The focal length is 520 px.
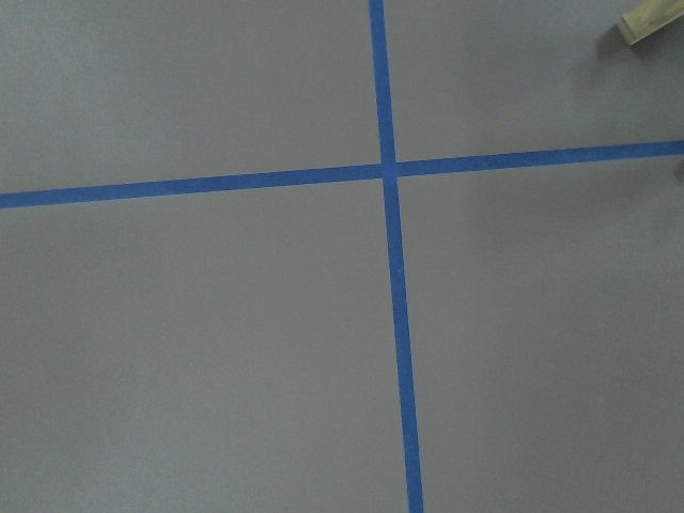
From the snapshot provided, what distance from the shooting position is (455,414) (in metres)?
0.35

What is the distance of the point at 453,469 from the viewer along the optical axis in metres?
0.35

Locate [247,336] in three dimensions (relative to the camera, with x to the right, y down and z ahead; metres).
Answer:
(-0.095, 0.054, 0.354)

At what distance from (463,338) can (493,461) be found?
85mm

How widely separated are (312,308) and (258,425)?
0.09 m

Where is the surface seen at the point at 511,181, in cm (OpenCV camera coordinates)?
(8.5, -5.2, 36.0)

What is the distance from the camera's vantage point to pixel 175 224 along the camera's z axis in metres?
0.36

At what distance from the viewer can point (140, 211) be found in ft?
1.17

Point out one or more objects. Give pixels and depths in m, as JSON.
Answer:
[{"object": "rack", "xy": [651, 19], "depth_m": 0.340}]

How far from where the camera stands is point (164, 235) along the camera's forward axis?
0.36 m

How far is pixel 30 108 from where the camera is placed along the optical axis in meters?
0.36

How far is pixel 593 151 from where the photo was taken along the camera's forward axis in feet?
1.18

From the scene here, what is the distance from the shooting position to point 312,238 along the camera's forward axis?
0.36 m

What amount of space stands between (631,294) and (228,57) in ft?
1.06

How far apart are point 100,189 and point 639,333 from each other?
382 millimetres
